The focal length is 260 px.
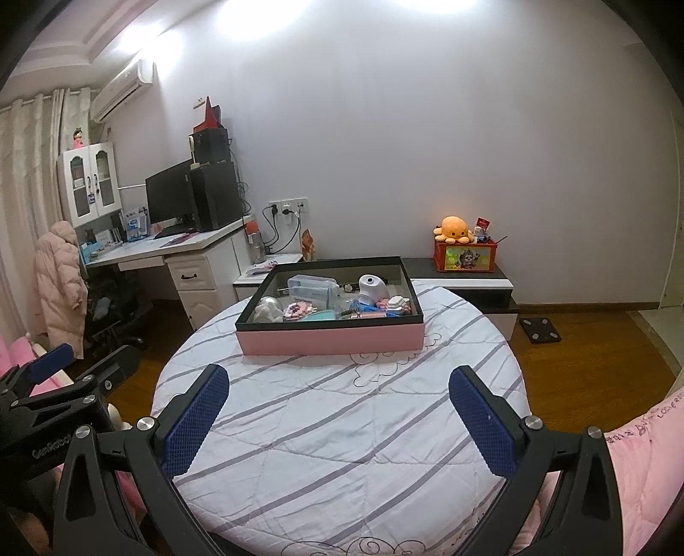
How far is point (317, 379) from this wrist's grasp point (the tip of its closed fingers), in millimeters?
231

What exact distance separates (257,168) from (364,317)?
142.7 cm

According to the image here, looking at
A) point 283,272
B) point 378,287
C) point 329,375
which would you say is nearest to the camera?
point 329,375

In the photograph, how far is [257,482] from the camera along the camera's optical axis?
20.9 centimetres

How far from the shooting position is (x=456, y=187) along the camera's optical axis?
1285 millimetres

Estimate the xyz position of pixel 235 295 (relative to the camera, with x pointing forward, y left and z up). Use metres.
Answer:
(1.414, 0.573, -0.010)

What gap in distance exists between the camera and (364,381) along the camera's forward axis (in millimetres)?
332

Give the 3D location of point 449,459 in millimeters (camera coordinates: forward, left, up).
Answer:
(210, -114, -167)

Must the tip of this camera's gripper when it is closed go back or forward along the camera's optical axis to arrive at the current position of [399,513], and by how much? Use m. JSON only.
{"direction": "forward", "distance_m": 0.040}

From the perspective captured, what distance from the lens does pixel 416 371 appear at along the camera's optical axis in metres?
0.332

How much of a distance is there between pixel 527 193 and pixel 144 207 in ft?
9.285

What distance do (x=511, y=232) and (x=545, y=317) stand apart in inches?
26.82

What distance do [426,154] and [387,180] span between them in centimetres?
27.0

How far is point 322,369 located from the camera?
14.24 inches

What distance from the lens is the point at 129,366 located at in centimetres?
12.0

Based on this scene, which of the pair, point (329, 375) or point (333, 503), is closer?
point (333, 503)

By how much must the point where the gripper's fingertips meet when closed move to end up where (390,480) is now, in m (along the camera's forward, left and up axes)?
(0.074, -0.050, -0.142)

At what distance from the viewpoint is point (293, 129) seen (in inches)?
50.99

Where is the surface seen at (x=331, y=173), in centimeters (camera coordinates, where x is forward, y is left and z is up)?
(138.8, 3.3, 68.2)

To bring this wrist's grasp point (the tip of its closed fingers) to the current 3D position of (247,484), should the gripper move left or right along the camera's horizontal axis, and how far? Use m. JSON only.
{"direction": "left", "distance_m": 0.092}

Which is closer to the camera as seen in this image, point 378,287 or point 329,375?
point 329,375

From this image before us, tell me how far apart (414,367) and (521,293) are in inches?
63.26

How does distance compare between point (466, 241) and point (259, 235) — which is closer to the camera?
point (466, 241)

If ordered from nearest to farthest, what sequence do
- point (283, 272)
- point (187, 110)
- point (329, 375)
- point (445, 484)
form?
1. point (445, 484)
2. point (329, 375)
3. point (283, 272)
4. point (187, 110)

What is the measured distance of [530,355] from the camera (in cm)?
117.8

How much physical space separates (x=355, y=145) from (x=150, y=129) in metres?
1.645

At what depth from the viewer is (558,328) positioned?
130.1 centimetres
